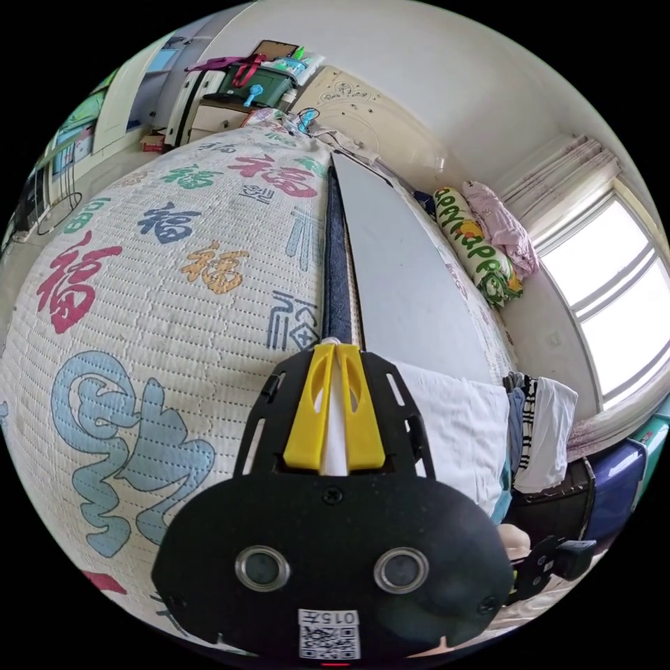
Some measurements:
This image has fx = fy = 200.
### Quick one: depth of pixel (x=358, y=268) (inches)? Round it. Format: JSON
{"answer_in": 15}

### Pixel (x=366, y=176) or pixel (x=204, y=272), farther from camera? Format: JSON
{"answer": "pixel (x=366, y=176)"}

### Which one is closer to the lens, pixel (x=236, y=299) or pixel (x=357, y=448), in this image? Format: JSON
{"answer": "pixel (x=357, y=448)"}

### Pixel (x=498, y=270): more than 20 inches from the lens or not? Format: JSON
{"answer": true}

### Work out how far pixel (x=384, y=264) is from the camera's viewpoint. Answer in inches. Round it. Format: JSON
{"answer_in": 18}

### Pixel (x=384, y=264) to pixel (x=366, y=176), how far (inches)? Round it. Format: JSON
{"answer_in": 38}

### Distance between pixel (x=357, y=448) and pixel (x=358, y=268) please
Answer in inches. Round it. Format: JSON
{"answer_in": 15}

